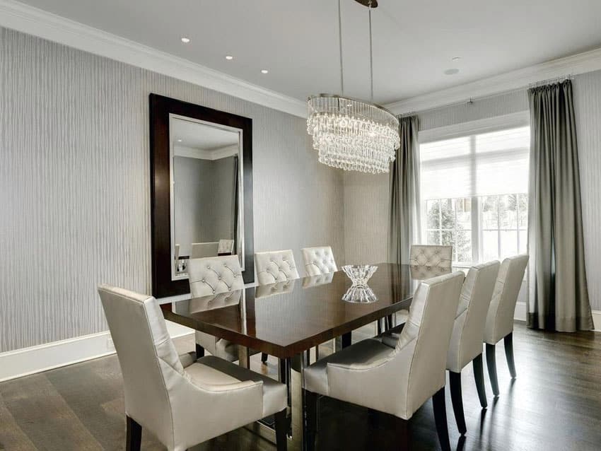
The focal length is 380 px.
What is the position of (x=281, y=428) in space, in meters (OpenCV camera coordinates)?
(-0.08, 0.87, 1.61)

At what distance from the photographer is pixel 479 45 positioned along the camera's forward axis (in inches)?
145

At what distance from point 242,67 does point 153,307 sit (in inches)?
136

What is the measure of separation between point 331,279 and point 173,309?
1.42m

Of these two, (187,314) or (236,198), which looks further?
(236,198)

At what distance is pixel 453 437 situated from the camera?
2016 mm

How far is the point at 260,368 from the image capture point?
3010 millimetres

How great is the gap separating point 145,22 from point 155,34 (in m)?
0.21

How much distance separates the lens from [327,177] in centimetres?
586

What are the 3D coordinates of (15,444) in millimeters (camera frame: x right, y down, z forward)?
(-1526, 1174, 2008)

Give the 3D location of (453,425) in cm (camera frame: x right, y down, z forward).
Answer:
(87, 114, 213)

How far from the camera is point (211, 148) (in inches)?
167

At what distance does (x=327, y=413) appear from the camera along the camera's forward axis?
2295 mm

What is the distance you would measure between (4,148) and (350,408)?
10.4ft

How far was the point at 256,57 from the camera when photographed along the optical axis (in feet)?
12.7

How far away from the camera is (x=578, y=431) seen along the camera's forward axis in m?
2.05

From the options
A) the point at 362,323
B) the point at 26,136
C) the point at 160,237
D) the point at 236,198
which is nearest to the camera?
the point at 362,323

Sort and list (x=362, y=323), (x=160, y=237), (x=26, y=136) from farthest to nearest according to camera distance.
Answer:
(x=160, y=237) > (x=26, y=136) > (x=362, y=323)

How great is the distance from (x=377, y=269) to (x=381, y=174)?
2.32 m

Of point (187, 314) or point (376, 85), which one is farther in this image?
point (376, 85)

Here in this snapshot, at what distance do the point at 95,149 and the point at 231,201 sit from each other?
151 cm

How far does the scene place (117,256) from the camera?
3486mm

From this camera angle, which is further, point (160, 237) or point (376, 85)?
point (376, 85)
